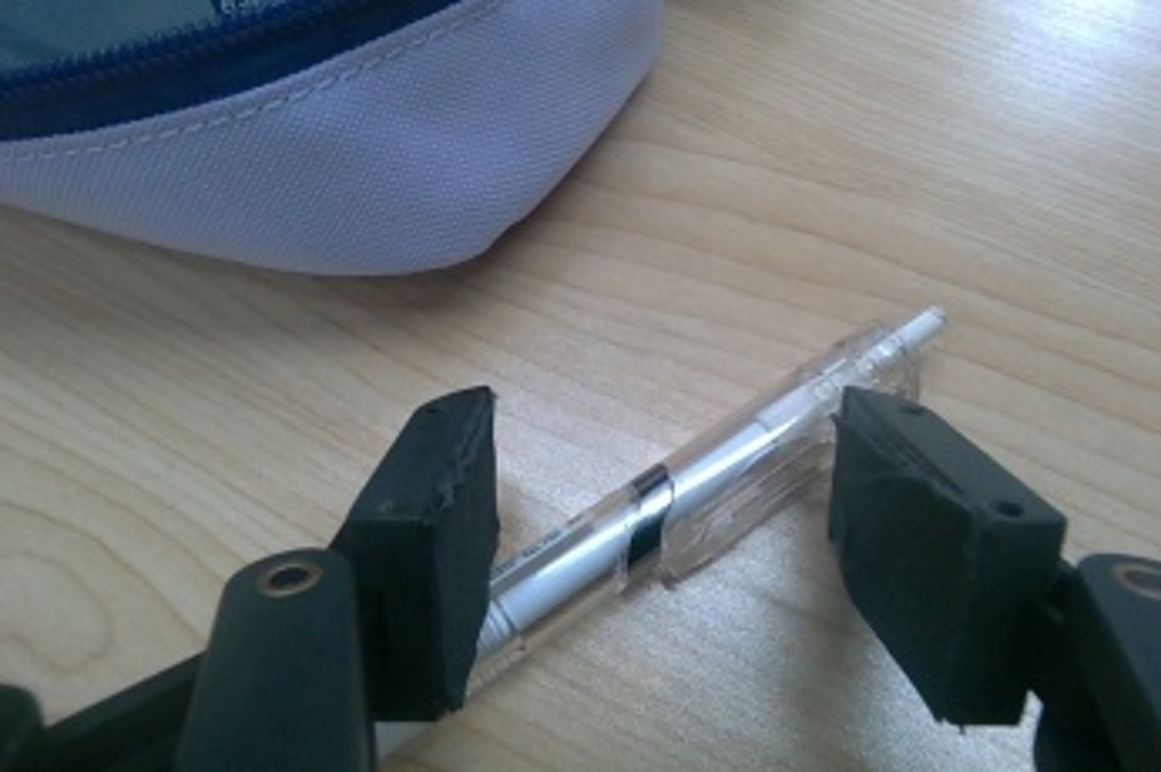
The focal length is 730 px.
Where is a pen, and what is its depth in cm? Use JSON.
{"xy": [666, 525], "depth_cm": 10.0}
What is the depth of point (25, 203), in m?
0.105
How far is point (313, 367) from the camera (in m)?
0.122
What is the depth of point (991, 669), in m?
0.067
